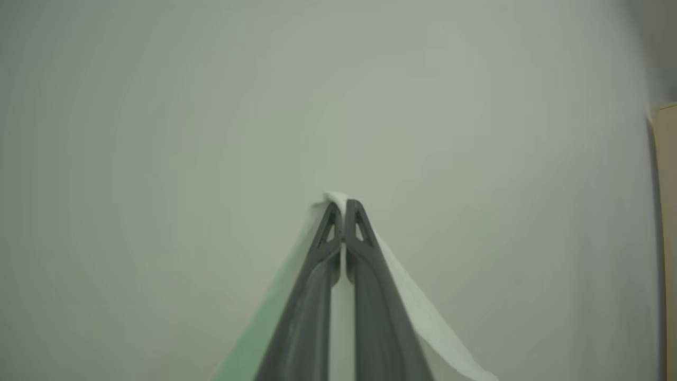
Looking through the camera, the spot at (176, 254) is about 14 inches away.
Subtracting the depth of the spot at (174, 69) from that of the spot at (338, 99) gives 4 inches.
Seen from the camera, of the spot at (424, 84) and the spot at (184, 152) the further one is the spot at (424, 84).
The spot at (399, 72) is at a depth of 20 inches.
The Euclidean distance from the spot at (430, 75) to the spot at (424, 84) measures 1 inch.
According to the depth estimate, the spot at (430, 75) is 20 inches from the camera.
